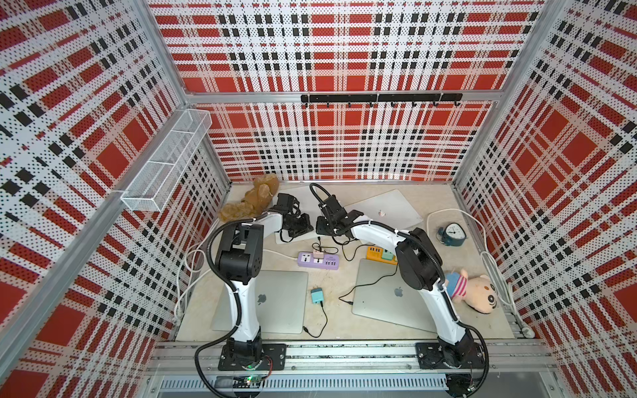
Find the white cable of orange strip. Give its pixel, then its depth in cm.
(449, 209), 112.1 cm
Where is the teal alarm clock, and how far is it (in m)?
(453, 233), 0.987 m
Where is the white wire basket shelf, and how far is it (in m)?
(153, 186), 0.703 m
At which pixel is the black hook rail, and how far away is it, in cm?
(348, 99), 89.7 cm
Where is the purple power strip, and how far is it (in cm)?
(305, 259), 93.6 cm
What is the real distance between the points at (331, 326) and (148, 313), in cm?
57.0
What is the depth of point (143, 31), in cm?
73.4
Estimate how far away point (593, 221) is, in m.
0.626
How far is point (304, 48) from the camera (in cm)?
79.9
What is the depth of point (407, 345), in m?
0.780
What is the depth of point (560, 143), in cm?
71.0
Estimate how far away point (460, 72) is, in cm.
86.4
